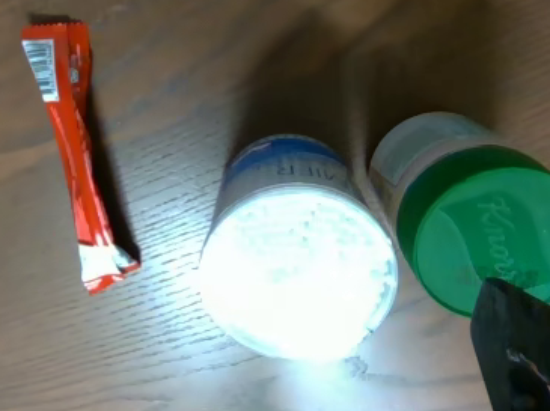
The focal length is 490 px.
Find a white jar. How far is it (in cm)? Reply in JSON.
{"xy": [299, 250], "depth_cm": 19.0}
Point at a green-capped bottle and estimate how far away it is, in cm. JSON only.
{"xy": [496, 237], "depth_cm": 18.2}
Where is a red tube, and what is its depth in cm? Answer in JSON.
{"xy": [77, 154], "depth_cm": 25.9}
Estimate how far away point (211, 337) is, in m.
0.31
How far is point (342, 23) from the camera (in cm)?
24.5
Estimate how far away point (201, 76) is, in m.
0.26
